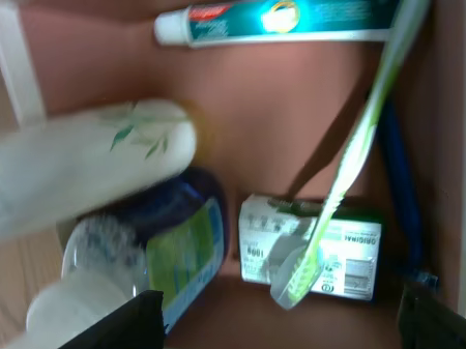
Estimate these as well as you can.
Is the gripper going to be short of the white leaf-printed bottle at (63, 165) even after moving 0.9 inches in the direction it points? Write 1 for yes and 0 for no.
1
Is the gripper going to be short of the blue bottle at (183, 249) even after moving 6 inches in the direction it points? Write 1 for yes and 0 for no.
0
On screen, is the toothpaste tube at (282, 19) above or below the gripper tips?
above
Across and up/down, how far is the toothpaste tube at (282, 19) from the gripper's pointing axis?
right by 0.2 inches, up by 2.9 inches
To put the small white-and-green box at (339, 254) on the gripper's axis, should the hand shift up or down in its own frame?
down
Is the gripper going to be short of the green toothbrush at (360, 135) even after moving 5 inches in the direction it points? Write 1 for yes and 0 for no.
0
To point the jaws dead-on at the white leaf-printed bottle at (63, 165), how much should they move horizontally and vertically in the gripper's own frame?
left by 2.9 inches, up by 1.1 inches
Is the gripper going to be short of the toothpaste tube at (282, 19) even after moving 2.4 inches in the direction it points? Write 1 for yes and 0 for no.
1
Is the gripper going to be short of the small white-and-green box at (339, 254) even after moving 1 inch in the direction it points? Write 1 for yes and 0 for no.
1
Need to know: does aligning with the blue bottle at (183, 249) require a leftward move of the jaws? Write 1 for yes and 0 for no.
1
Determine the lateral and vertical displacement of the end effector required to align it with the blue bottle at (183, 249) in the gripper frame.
left by 1.9 inches, down by 1.6 inches
